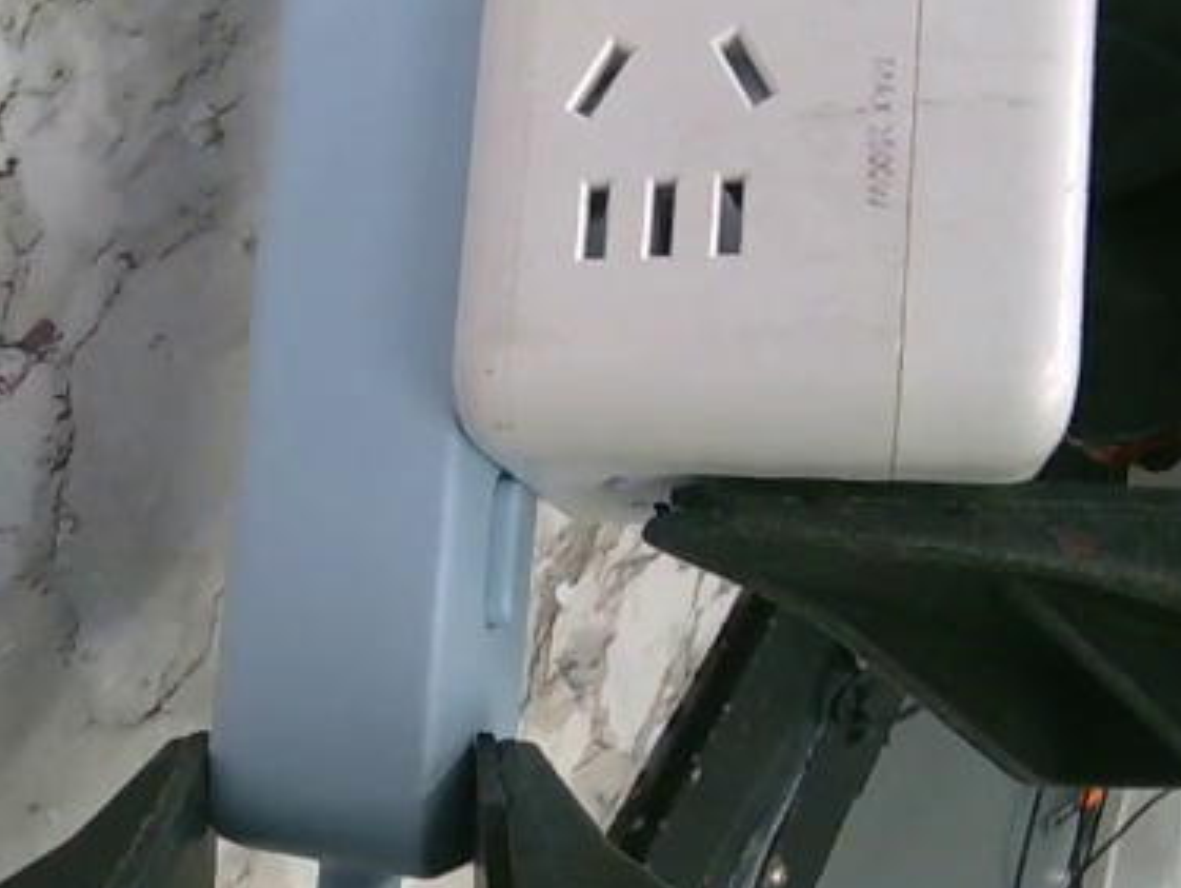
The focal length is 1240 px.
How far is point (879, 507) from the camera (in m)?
0.125
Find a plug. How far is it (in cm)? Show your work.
Position in the image: (775, 216)
Edges: (472, 191), (1084, 191)
Apparent span = 1084 - 472 = 612 px
True span: about 5.6 cm
Distance = focal length * true span / apparent span = 1240 * 5.6 / 612 = 11.3 cm
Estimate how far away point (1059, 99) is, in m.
0.107
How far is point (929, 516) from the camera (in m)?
0.124
